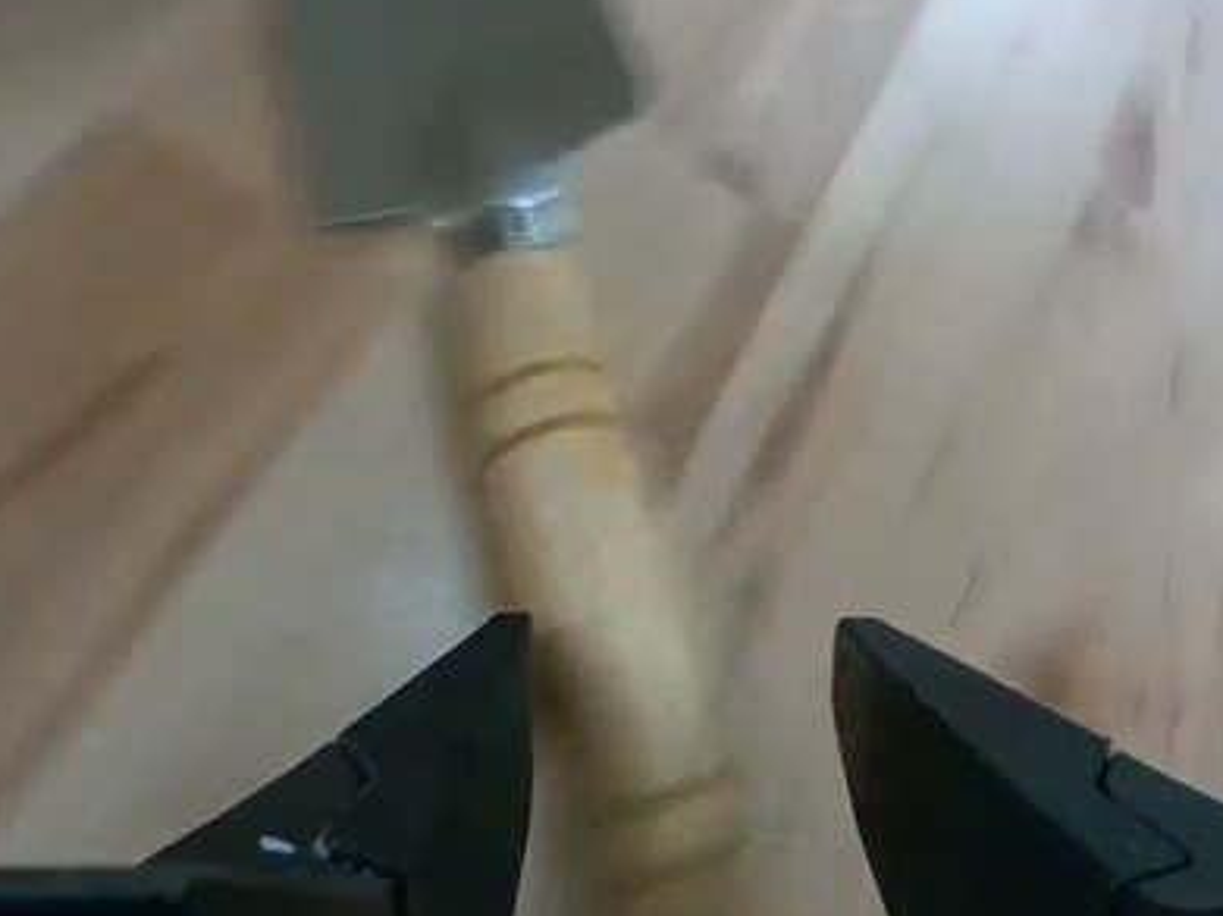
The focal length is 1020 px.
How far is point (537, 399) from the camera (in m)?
0.129
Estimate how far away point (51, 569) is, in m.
0.109
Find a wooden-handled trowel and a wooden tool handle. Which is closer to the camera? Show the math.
Wooden-handled trowel: pixel (462, 79), depth ≈ 15.1 cm
Wooden tool handle: pixel (578, 553), depth ≈ 12.2 cm
Comparison: 12.2 < 15.1
Closer: wooden tool handle
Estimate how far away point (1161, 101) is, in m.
0.211
